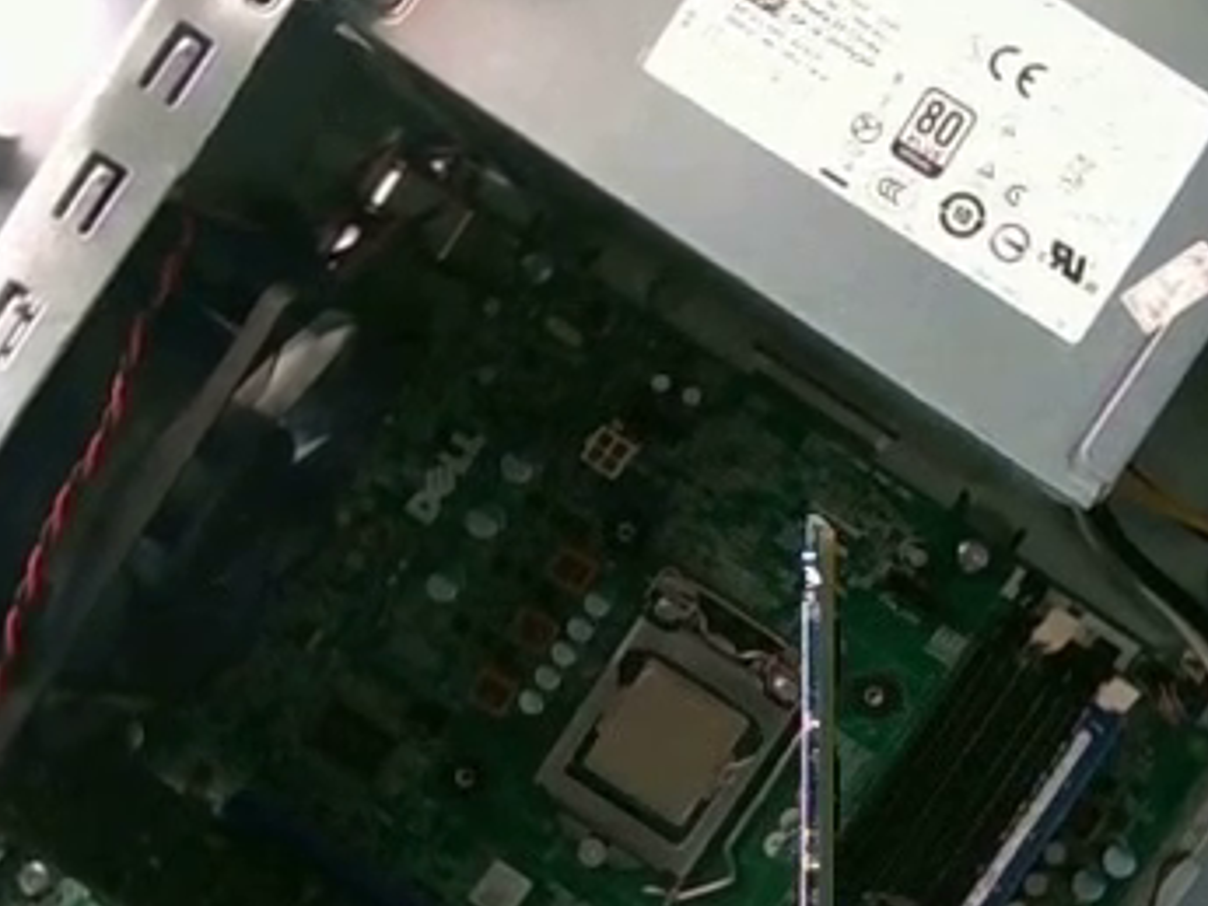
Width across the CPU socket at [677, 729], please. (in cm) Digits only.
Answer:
4.8
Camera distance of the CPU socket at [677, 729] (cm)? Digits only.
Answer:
34.5
